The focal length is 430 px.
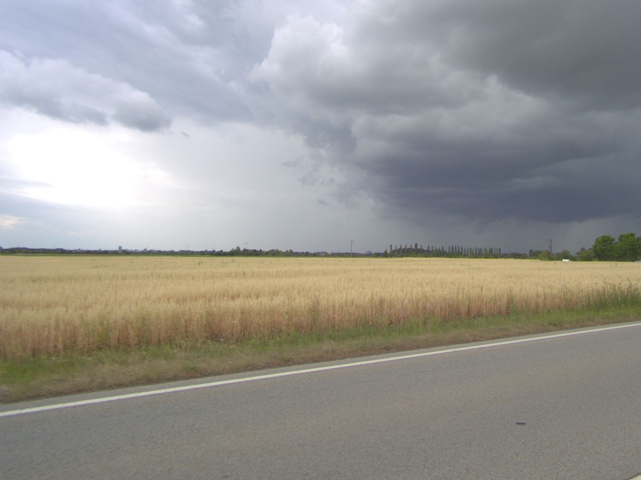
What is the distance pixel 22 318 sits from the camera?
650cm

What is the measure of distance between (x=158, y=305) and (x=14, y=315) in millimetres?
1915

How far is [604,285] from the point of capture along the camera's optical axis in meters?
12.8

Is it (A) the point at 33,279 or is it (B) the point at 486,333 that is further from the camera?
(A) the point at 33,279

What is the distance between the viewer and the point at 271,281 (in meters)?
10.4

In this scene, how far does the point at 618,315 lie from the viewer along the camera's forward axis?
33.7 ft

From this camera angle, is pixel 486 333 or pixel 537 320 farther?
pixel 537 320

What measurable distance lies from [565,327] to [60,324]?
9267mm

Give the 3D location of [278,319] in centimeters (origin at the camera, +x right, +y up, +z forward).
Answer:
(-78, -145, 810)

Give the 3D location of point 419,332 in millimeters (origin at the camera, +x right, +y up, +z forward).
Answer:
(1863, -1667, 7863)

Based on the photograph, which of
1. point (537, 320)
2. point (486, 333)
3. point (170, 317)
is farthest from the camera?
point (537, 320)

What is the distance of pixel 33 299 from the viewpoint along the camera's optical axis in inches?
305

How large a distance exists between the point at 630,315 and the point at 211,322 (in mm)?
10212

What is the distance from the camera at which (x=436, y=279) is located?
1181 cm

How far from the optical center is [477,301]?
10727 mm

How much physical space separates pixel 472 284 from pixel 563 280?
3885mm

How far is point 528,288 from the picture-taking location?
37.2 ft

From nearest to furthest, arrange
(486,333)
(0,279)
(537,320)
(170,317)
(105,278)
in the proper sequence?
(170,317)
(486,333)
(537,320)
(0,279)
(105,278)

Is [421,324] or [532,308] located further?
[532,308]

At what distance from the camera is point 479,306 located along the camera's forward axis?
34.7 feet

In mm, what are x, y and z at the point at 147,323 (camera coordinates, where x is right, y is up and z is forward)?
(-2760, -1294, 6962)

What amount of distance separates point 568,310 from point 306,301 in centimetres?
689

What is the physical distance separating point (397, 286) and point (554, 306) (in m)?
4.40
